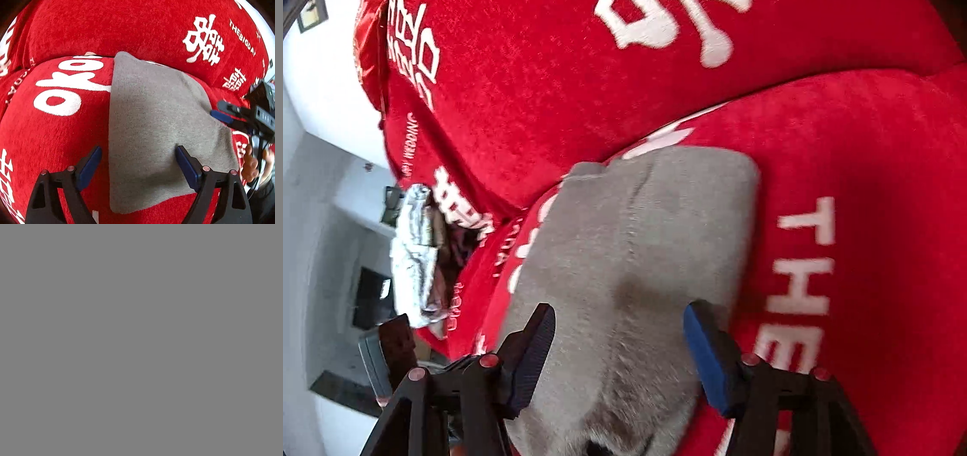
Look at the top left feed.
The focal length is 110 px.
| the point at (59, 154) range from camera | 4.4 inches. |
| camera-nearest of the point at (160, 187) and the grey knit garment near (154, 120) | The point at (160, 187). |
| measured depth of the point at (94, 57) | 10.2 inches. |
